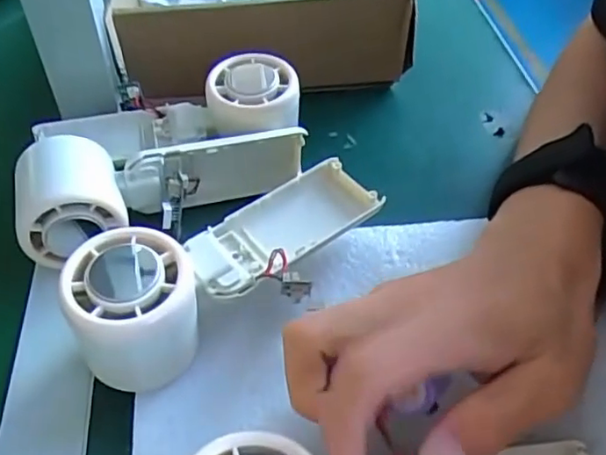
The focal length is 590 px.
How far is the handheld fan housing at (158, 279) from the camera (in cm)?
28.9
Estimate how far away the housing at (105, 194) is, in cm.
33.8
